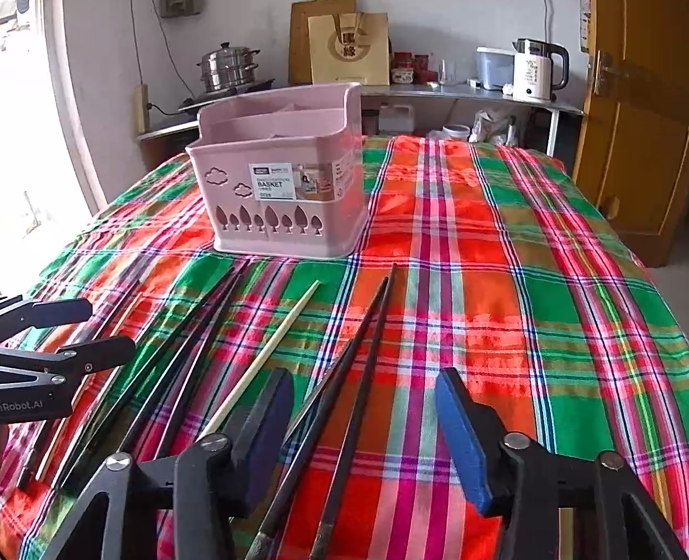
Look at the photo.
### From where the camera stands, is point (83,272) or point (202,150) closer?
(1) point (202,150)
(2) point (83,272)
1

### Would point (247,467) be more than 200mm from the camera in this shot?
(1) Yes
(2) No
2

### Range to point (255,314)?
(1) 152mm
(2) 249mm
2

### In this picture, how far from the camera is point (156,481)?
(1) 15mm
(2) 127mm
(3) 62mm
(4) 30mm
3

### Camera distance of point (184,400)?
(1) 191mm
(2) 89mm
1

